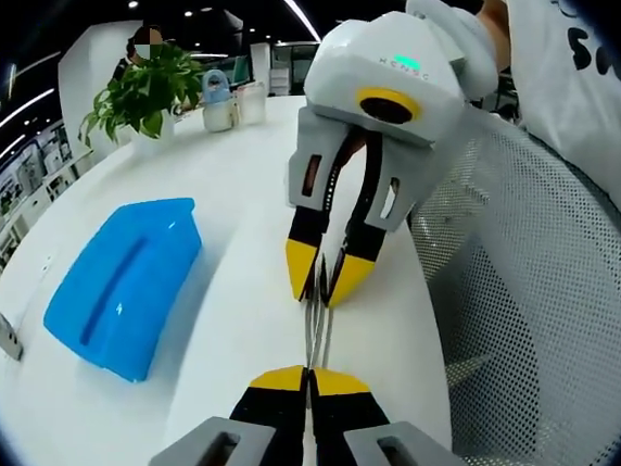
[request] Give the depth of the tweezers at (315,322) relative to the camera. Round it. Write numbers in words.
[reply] Sixteen centimetres.
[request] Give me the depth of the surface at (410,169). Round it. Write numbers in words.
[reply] Thirteen centimetres.
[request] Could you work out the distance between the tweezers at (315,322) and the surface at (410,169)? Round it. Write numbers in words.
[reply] Twelve centimetres.
